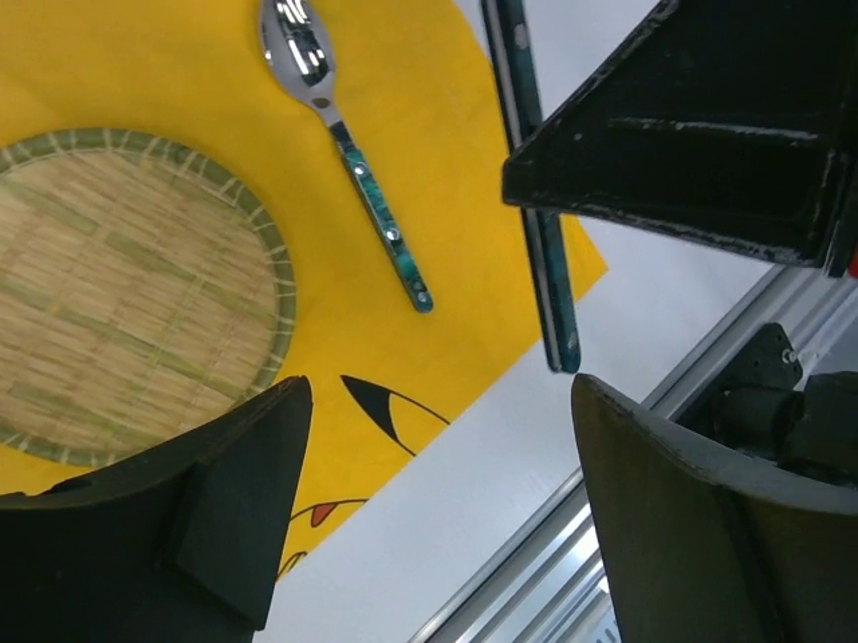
[INFO] lens-to-yellow cartoon placemat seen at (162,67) distance: 29 cm
[INFO] the yellow cartoon placemat lateral side vs the fingertips: Left
